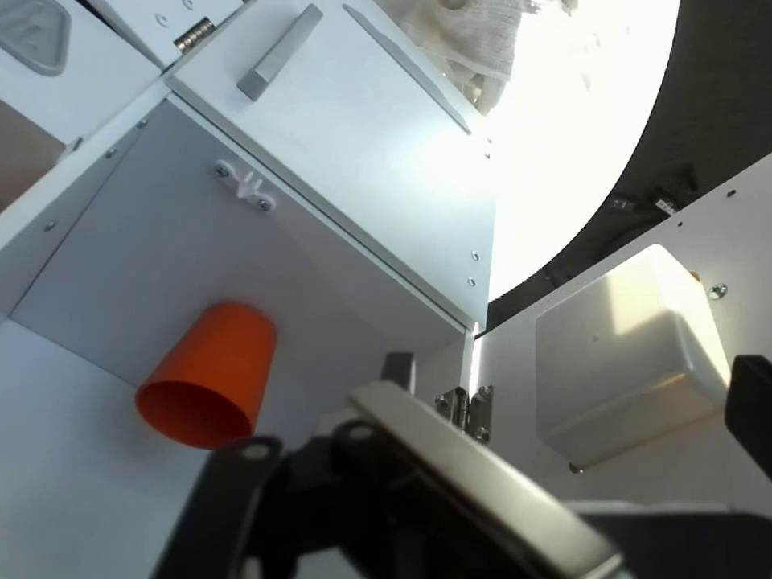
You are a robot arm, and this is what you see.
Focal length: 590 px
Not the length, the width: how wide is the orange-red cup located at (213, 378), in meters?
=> 0.072 meters.
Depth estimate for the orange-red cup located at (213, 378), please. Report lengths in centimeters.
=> 37.1 centimeters.
